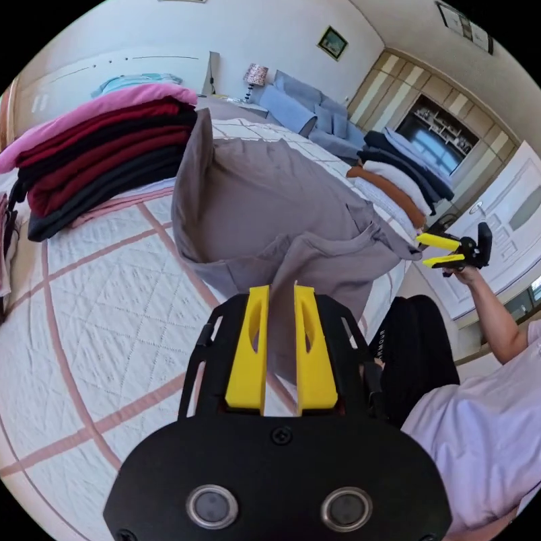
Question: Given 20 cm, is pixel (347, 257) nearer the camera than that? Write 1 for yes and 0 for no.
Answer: 0

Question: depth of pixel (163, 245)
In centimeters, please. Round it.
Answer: It's roughly 25 cm from the lens.

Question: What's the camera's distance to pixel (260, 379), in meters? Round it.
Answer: 0.06 m or so.

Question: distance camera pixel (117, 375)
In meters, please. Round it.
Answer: Pixel (117, 375) sits about 0.14 m away.

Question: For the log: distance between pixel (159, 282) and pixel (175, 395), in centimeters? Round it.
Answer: Around 14 cm.

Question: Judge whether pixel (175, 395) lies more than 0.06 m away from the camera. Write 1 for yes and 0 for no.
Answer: 1

